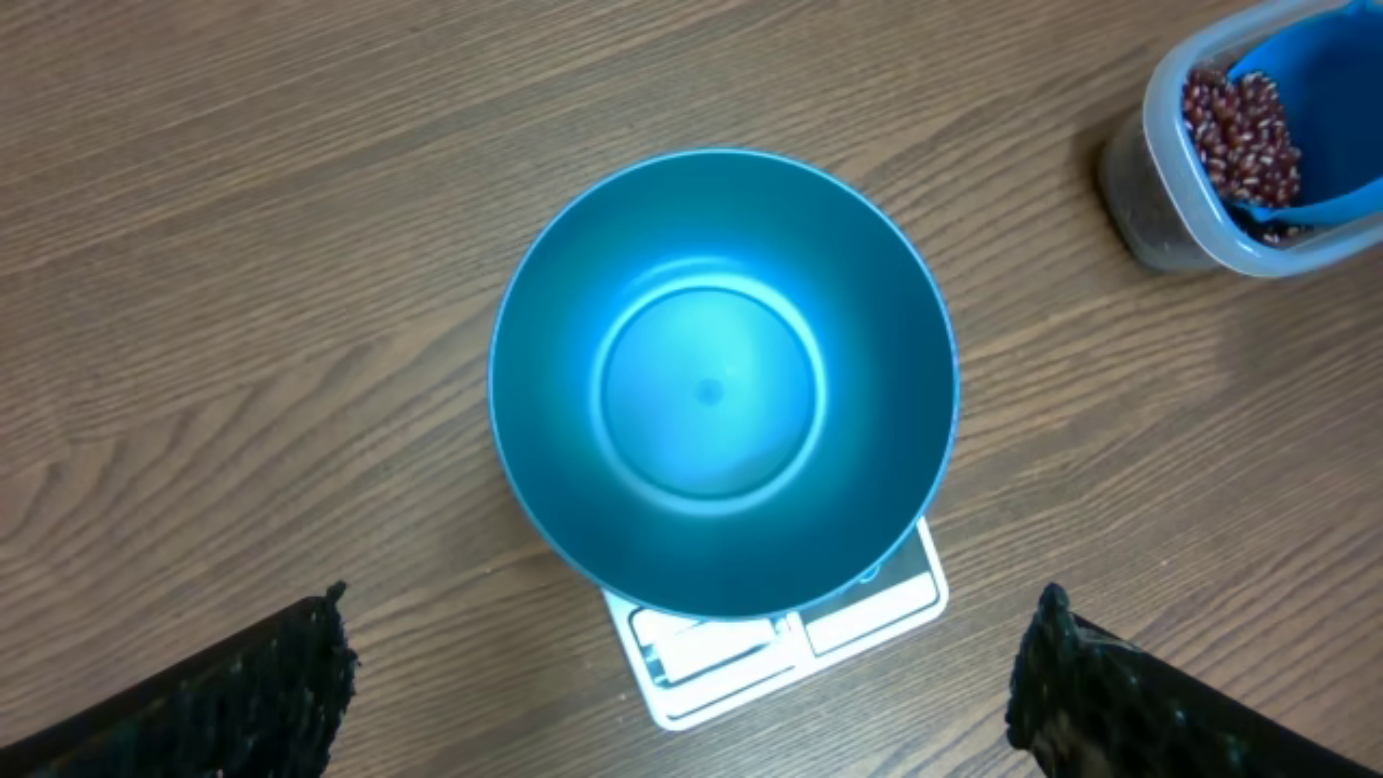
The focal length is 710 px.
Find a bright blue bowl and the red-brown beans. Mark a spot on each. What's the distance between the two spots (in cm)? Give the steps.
Bright blue bowl: at (724, 379), depth ~ 31.1 cm
Red-brown beans: at (1239, 132), depth ~ 31.7 cm
Offset across the image ~ 26.1 cm
Depth offset = 31.7 - 31.1 = 0.6 cm
Distance = sqrt(offset across the image**2 + depth offset**2) = sqrt(26.1**2 + 0.6**2) = 26.1 cm
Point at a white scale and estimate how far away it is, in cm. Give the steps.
Position in the image: (887, 606)
Edges: (629, 666), (946, 592)
Apparent span = sqrt((946 - 629)**2 + (666 - 592)**2) = 326 px
True span ~ 15.4 cm
Distance = focal length * true span / apparent span = 710 * 15.4 / 326 = 33.5 cm
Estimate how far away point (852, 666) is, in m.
0.344
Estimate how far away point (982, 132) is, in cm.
37.4
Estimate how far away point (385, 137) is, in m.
0.343
